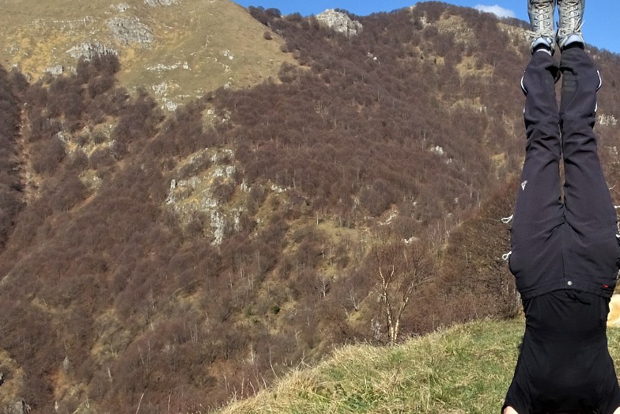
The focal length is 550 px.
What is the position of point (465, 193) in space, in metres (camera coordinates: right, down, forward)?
(21.49, -1.78, 75.82)

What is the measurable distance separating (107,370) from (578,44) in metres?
57.9

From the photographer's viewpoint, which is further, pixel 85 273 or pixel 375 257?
pixel 85 273

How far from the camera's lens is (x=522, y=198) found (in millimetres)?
3909

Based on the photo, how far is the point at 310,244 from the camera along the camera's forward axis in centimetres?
6245

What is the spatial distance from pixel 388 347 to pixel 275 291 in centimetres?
4990

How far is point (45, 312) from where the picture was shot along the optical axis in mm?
61996

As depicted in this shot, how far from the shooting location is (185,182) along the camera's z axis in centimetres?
7400

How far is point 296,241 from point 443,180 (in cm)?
2547

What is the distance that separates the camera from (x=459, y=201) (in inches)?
2870

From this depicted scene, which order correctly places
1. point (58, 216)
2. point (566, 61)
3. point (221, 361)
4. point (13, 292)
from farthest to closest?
point (58, 216) → point (13, 292) → point (221, 361) → point (566, 61)

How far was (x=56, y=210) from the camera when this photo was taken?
252 feet

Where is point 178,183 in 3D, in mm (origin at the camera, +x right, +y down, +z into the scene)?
(-17373, -3042, 74219)

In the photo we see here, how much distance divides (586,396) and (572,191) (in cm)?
138

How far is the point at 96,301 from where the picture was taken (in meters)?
63.7

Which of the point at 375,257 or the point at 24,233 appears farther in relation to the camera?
the point at 24,233

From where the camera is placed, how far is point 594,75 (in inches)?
162

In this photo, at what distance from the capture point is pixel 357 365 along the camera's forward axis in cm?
846

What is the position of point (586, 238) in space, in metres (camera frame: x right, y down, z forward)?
(1.79, 0.21, 3.52)

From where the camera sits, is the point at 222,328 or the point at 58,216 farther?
the point at 58,216

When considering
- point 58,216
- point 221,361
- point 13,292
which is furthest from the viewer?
point 58,216

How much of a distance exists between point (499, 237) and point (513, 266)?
109 feet

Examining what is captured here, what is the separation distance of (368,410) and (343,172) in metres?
67.8
